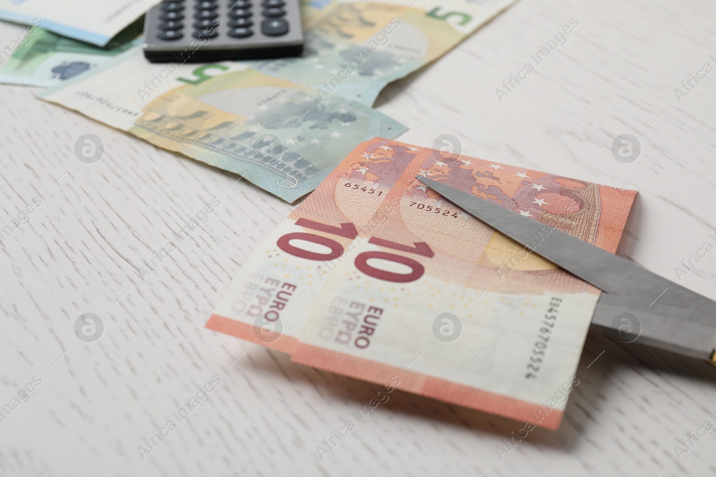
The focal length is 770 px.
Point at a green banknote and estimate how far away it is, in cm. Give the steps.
Location: (226, 118)
Edge pixels: (46, 89), (401, 132)
Size in the image = sqrt((401 - 46)^2 + (132 - 89)^2) = 358 px
Real size ≈ 11.3 cm
Depth = focal length * real size / size in the image = 770 * 11.3 / 358 = 24.3 cm
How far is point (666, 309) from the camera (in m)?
0.164
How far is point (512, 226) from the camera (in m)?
0.187
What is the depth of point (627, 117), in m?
0.246
